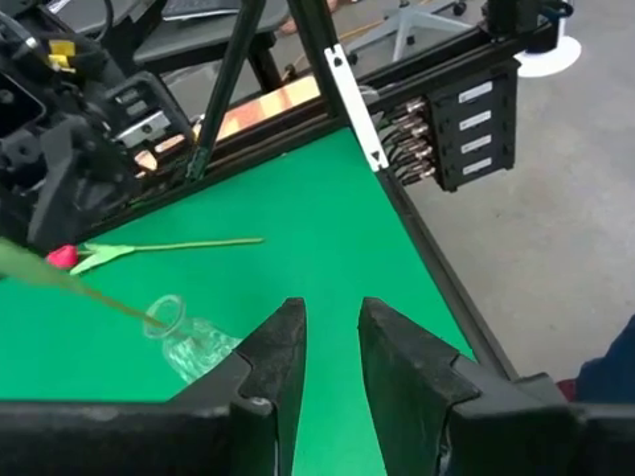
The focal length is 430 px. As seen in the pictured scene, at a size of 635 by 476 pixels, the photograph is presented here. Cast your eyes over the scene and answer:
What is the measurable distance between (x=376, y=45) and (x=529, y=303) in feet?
5.386

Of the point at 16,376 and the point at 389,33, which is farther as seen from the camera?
the point at 389,33

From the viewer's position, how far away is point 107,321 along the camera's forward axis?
48.7 cm

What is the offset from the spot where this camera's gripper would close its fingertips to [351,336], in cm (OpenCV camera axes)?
(2.4, 6.7, 26.9)

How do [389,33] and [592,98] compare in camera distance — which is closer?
[592,98]

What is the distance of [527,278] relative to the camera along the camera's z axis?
3.978 ft

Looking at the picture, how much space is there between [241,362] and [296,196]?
0.457 meters

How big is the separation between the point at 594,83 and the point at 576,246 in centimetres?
74.6

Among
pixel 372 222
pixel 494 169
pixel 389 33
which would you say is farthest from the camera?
pixel 389 33

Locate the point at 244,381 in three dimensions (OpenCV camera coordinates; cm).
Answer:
(-1.1, 2.1, 6.3)

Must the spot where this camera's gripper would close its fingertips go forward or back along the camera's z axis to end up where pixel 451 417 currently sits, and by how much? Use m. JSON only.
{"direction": "back", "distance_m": 0.053}

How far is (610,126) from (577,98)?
18.6 centimetres

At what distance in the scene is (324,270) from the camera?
435mm

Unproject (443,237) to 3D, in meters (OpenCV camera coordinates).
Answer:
(0.399, -0.002, 1.385)

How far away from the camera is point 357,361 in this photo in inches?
14.28

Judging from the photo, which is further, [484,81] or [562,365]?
[562,365]

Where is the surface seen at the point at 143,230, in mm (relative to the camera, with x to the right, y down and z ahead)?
(-239, -10, 576)

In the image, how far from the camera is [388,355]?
81mm

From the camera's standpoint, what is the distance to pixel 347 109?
512 millimetres

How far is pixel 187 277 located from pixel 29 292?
0.857ft

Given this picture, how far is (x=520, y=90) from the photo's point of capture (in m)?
1.700

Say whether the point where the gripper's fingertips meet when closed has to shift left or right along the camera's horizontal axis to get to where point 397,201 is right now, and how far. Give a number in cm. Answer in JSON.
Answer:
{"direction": "right", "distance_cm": 8.0}

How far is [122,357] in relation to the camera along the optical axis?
446mm

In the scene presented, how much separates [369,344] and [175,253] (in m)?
0.471

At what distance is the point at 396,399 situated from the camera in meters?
0.079

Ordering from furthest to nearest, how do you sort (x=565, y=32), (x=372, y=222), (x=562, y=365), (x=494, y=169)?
(x=565, y=32) → (x=562, y=365) → (x=494, y=169) → (x=372, y=222)

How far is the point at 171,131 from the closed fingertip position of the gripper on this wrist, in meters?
0.204
